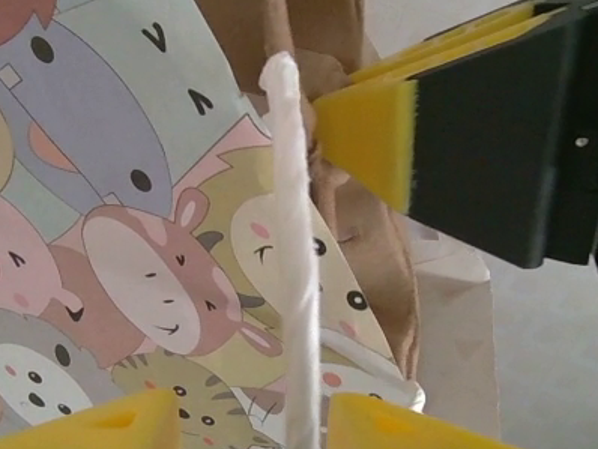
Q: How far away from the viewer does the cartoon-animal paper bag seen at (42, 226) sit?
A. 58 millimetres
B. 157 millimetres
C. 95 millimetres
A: B
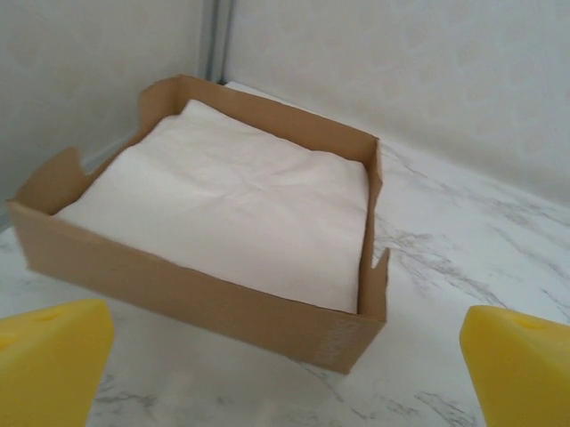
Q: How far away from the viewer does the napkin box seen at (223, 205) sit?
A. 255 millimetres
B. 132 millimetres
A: A
